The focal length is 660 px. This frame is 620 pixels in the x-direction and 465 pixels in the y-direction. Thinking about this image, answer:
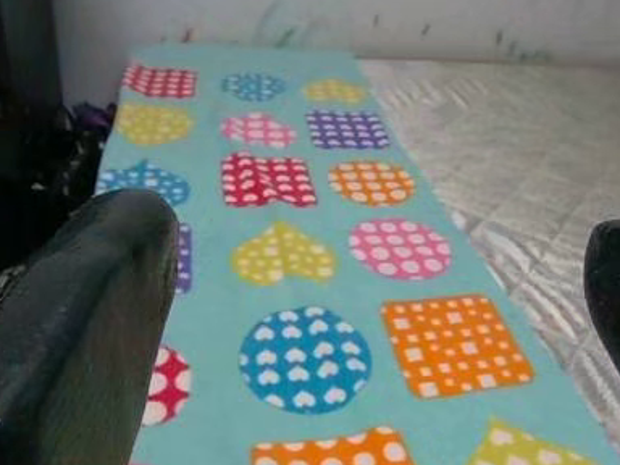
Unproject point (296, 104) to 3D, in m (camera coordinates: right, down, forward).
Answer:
(-0.023, -0.230, 1.168)

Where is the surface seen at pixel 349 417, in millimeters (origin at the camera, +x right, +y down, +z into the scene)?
(36, 165, 604)

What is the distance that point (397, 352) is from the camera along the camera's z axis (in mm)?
677

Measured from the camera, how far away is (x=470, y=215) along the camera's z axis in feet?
2.997

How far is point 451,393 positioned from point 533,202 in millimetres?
425

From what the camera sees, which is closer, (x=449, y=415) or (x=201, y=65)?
(x=449, y=415)

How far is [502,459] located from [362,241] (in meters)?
0.338

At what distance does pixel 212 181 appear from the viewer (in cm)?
92.0

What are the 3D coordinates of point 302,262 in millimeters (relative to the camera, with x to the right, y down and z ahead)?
(-7, 34, 792)

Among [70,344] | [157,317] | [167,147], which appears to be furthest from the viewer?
[167,147]

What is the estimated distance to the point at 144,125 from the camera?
3.376 ft

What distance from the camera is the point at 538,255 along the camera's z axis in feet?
2.775

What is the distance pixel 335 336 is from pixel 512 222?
1.180 ft

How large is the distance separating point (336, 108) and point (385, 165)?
0.207 metres

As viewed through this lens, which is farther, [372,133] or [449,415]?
[372,133]

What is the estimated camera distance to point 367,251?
2.697 ft

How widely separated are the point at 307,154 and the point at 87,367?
0.955 metres

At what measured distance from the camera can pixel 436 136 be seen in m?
1.121

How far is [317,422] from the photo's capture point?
23.48 inches

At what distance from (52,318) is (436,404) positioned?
1.951 feet

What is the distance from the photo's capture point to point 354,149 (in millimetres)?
1046

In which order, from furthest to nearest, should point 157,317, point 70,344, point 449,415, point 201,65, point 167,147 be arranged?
point 201,65
point 167,147
point 449,415
point 157,317
point 70,344

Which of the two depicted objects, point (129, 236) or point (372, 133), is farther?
point (372, 133)
